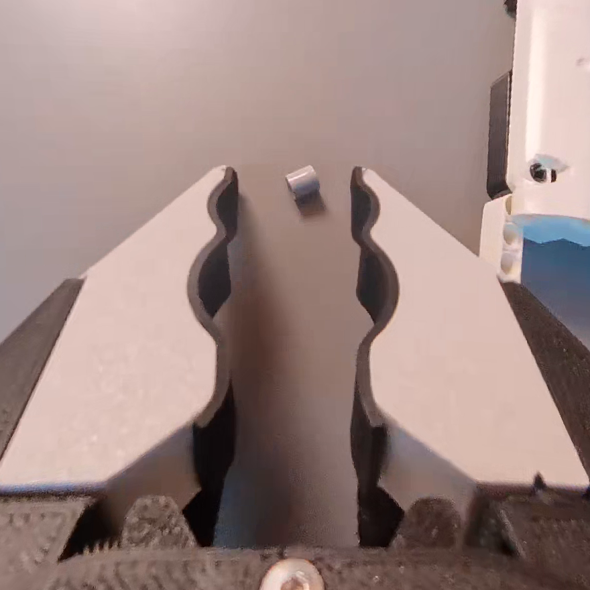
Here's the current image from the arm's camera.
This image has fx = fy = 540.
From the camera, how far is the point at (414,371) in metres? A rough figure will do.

0.08 meters.

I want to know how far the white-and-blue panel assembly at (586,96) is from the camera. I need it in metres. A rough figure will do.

0.14 meters.

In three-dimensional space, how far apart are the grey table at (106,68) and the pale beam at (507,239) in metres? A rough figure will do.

0.13 meters.

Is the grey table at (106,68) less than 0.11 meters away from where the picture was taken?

No.

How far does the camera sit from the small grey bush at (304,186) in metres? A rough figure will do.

0.15 meters.

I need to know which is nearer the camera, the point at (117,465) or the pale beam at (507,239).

The point at (117,465).

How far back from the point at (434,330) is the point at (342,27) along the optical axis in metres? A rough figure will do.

0.07 meters.

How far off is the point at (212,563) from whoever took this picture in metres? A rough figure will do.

0.06 meters.

